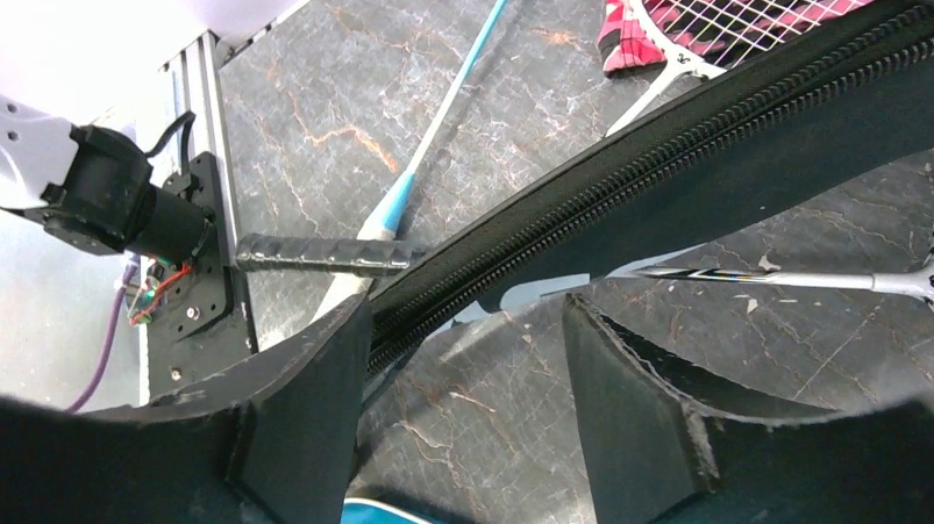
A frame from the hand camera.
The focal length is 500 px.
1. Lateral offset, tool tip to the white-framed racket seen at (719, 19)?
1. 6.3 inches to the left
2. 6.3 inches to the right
2
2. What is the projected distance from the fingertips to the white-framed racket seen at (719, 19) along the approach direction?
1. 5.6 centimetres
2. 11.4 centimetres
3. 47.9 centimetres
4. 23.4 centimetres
4
